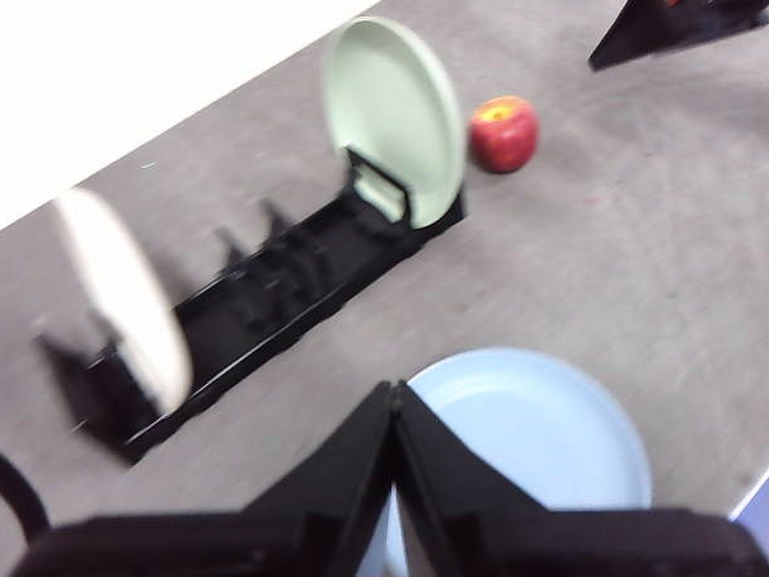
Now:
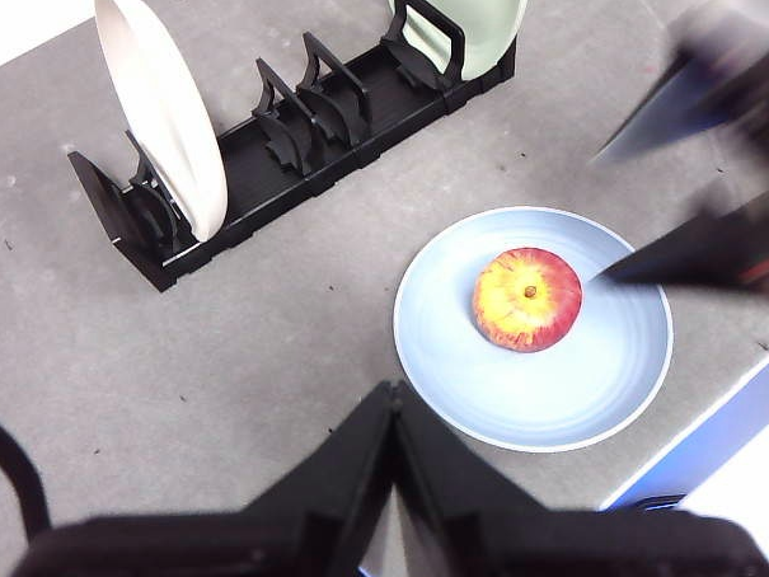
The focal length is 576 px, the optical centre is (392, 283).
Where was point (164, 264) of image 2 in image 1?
[130, 441]
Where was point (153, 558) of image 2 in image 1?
on the gripper
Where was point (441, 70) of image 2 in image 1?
[396, 220]
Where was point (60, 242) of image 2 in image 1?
[29, 421]
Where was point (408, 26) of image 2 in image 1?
[363, 179]
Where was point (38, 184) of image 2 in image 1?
[10, 362]
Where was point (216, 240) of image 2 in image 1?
[182, 410]
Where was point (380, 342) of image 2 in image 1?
hidden
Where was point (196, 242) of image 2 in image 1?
[163, 413]
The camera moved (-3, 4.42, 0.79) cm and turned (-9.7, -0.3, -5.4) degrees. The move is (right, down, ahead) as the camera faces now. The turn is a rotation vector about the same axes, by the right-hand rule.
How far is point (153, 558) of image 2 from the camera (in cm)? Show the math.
Match in image 1: it moves with the camera, so can't triangulate
Depth by eye ~ 5.2 cm
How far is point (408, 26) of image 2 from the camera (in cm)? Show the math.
Match in image 1: (363, 179)
Lens distortion: small
With the camera's turn undone = (363, 179) rotated by (9.7, 0.3, 5.4) degrees = (380, 72)
Disparity in y = 72 - 26 = 46 px
Pixels from centre = 72 - 283 = -211 px
Depth = (focal length * move down - pixels from centre * move ahead) / disparity = (576 * 4.42 - (-211) * 0.79) / 46 = (2545.92 - (-166.69)) / 46 = 2712.61 / 46 = 59.0 cm
